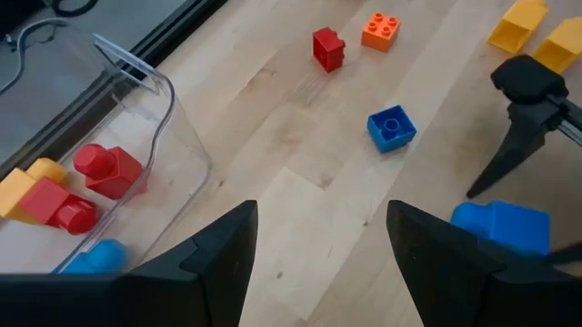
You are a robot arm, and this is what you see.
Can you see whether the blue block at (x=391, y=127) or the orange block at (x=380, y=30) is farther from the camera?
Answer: The orange block sits farther back.
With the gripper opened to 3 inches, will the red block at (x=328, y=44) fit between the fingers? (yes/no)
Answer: yes
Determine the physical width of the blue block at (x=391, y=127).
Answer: It measures about 1.4 inches.
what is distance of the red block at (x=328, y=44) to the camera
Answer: The depth is 11.8 inches.
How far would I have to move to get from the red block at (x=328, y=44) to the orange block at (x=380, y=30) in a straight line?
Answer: Best guess: 2.6 inches.
